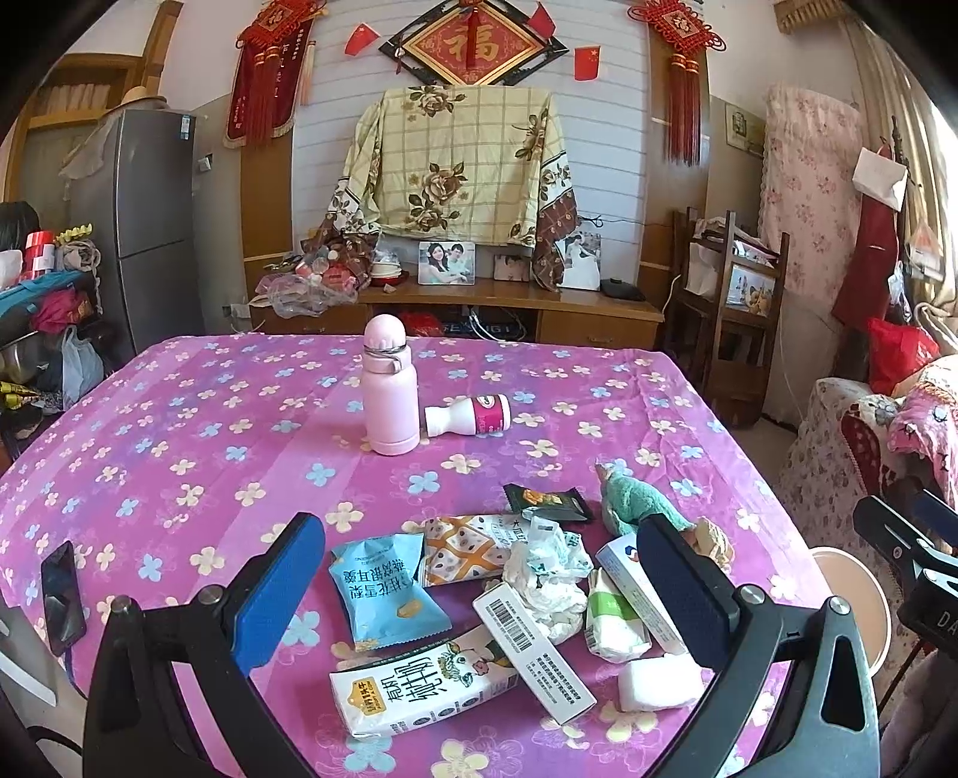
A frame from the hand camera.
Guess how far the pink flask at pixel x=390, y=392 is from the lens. 40.4 centimeters
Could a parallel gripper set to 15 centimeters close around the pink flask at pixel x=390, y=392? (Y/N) Y
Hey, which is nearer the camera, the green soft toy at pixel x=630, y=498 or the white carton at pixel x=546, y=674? The white carton
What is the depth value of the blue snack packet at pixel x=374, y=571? 27.5 centimeters
